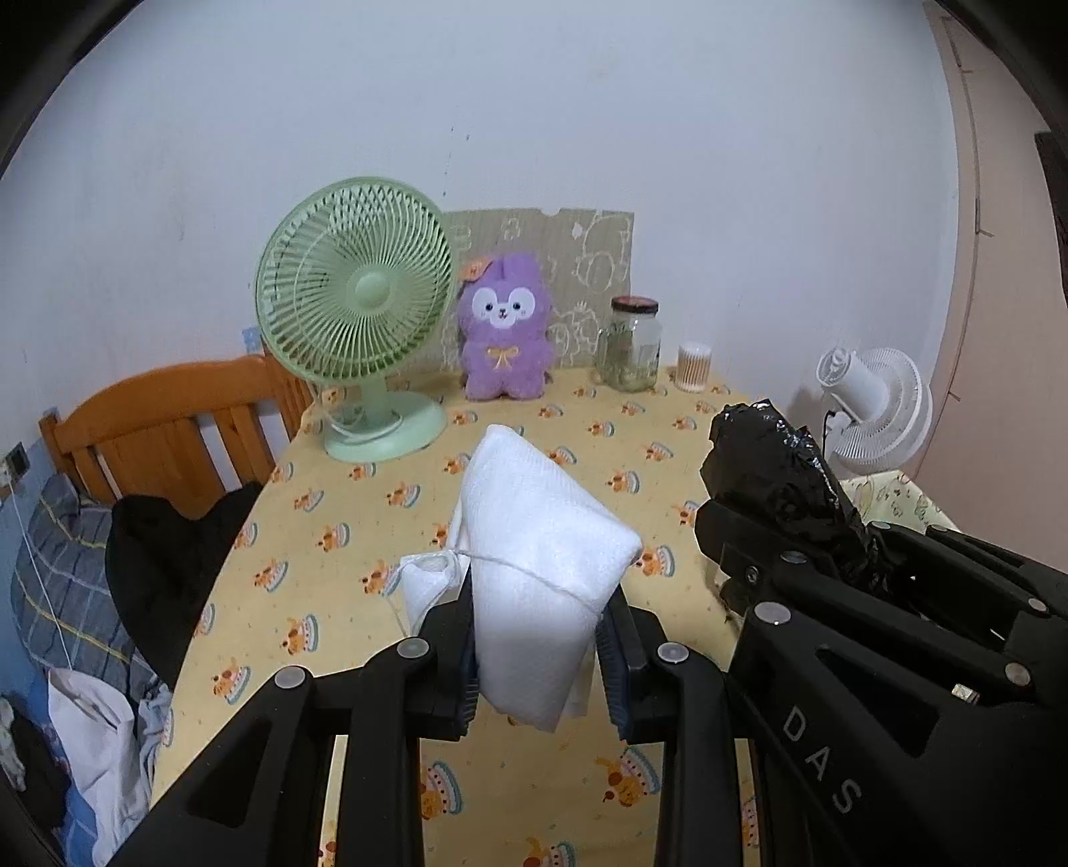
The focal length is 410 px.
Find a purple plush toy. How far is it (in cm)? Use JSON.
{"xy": [506, 305], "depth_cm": 55.7}
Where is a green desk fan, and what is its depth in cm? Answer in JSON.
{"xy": [354, 278], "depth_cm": 32.2}
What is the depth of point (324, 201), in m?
0.27
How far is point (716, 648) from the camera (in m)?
0.26
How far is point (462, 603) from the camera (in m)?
0.09
